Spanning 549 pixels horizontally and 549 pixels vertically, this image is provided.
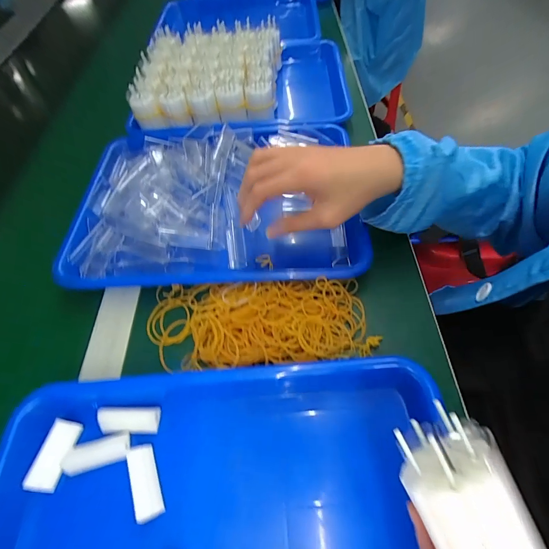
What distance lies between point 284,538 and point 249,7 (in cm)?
90.9

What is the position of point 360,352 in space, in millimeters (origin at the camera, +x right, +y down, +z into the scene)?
(79, 72, 291)

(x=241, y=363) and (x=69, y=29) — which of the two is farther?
(x=69, y=29)

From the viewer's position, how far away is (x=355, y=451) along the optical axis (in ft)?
0.804

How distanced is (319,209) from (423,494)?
0.701 feet

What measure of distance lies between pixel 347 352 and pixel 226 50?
18.96 inches

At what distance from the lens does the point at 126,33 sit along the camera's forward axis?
123.7cm

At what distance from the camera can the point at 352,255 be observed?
1.051 ft

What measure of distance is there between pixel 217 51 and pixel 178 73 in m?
0.069

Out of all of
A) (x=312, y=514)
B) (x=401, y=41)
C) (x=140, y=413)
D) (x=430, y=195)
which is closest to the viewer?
(x=312, y=514)

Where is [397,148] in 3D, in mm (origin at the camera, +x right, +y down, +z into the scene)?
(108, -111, 278)

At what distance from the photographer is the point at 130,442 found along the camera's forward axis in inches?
9.90

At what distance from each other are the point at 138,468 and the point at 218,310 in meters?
0.135

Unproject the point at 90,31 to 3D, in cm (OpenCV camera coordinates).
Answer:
(-70.7, -93.3, 121.3)

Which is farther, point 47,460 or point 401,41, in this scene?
point 401,41

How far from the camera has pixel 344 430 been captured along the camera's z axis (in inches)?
9.88

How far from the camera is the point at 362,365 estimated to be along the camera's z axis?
25.4 cm

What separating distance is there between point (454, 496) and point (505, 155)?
0.323m

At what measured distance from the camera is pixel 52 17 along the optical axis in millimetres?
1151

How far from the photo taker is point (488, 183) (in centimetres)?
30.2

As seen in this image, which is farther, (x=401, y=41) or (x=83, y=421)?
(x=401, y=41)

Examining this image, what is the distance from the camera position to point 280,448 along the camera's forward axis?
0.250m

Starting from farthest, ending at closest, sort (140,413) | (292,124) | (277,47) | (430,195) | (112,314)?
(277,47) → (292,124) → (112,314) → (430,195) → (140,413)
